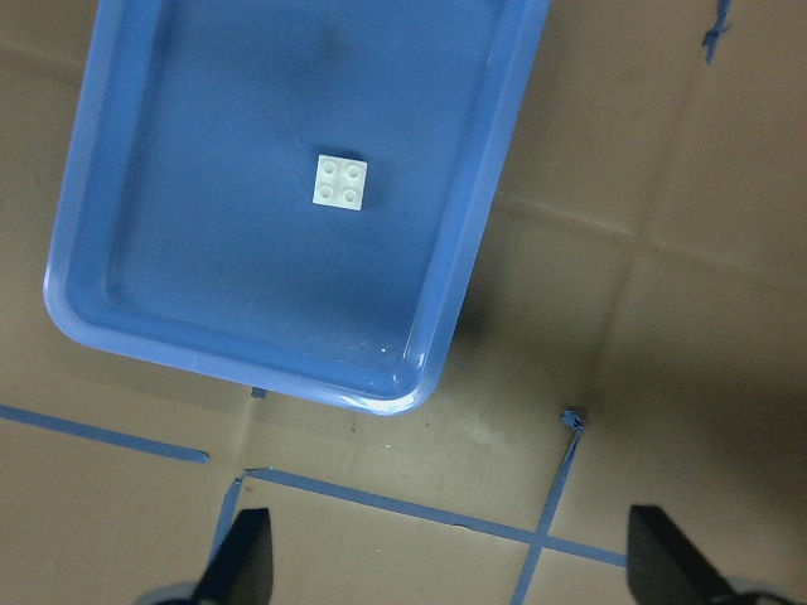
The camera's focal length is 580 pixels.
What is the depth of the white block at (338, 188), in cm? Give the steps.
Physical span ≈ 3.2 cm
Opposite edges: (336, 206), (343, 157)
Span in pixels = √((343 − 336)² + (206 − 157)²) = 49 px
Distance = focal length × physical span ÷ span in pixels = 580 × 3.2 ÷ 49 = 37.9 cm
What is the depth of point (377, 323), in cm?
42.4
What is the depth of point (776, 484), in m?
0.47
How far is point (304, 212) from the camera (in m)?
0.41
